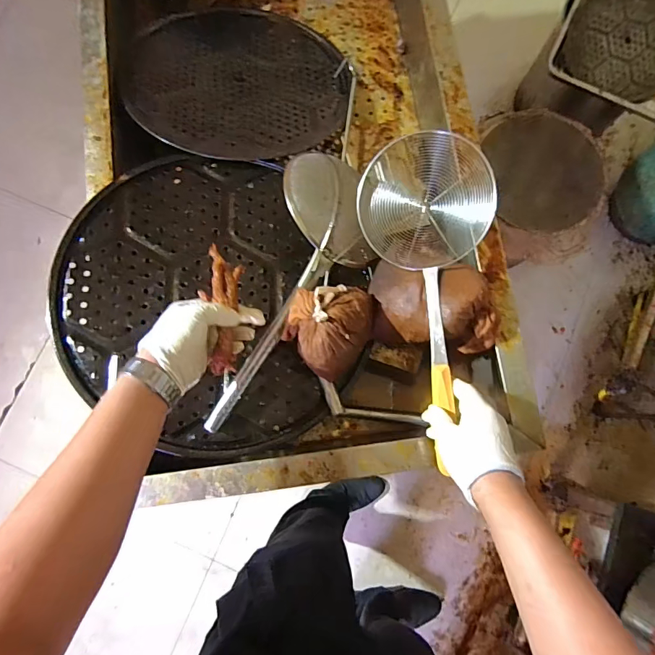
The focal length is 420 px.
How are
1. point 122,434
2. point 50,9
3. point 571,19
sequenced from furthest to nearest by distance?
point 50,9
point 571,19
point 122,434

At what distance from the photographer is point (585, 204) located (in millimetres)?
1107

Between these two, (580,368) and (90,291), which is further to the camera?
(580,368)

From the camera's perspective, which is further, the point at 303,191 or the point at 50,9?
the point at 50,9

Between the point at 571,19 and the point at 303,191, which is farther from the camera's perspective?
the point at 571,19

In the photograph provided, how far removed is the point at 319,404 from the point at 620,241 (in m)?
1.38

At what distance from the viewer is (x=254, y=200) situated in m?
0.66

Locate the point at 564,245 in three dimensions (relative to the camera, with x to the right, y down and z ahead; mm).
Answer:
(621, -215, 1101)

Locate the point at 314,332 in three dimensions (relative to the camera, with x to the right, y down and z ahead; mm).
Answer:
(-16, 7, 518)

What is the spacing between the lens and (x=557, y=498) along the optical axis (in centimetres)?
100.4

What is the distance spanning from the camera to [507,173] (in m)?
1.09

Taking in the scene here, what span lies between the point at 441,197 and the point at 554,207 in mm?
715

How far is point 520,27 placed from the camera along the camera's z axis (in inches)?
54.56

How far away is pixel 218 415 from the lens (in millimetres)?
569

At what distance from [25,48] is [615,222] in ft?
7.64

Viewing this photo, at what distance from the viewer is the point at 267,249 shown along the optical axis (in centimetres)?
65.3

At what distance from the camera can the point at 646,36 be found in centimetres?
108.8

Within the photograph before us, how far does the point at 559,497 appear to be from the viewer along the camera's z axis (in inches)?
39.45

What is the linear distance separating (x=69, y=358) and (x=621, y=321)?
1557 mm

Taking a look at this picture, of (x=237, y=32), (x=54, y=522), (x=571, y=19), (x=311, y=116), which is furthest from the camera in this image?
(x=571, y=19)

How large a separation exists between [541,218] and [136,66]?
3.243 feet

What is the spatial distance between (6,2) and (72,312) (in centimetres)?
182.7

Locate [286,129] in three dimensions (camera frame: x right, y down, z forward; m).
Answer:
(-0.069, -0.333, 0.706)
